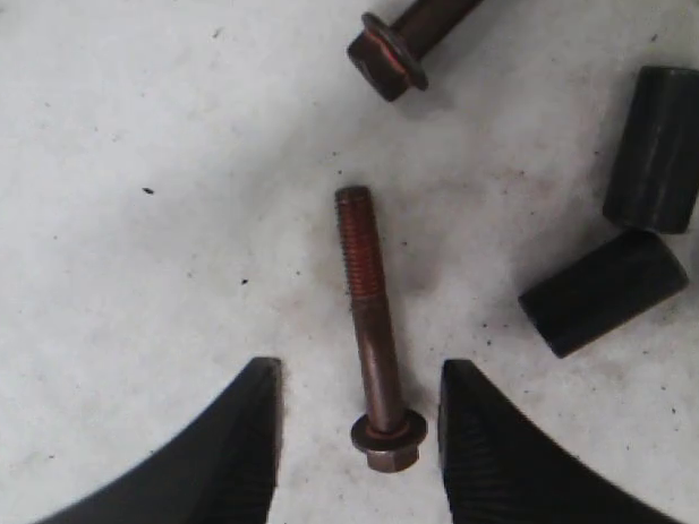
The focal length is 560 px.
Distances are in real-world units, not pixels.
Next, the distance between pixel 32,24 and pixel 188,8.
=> 3.8 cm
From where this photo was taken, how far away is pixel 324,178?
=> 13.9 cm
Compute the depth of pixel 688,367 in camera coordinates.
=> 14.9 cm
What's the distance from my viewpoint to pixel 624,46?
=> 12.4 cm
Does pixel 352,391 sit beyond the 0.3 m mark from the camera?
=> no
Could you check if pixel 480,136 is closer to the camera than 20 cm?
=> yes
